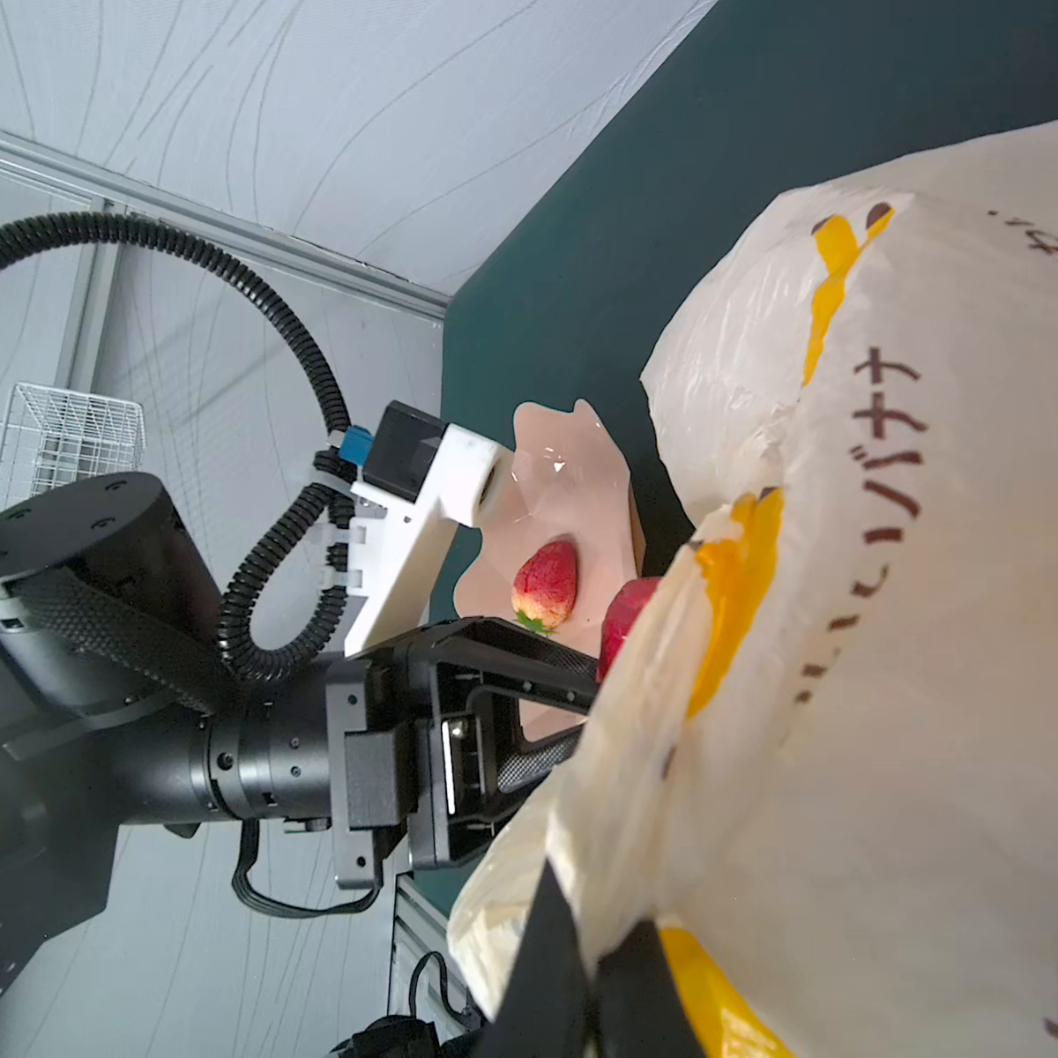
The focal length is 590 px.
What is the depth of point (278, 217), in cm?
72.8
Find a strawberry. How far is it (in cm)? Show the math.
Location: (546, 582)
Edges: (512, 585), (577, 585)
Apparent span = 577 - 512 = 65 px
Actual span ~ 5.5 cm
Distance = focal length * actual span / apparent span = 590 * 5.5 / 65 = 49.9 cm
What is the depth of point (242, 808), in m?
0.21
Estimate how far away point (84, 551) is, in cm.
17.6
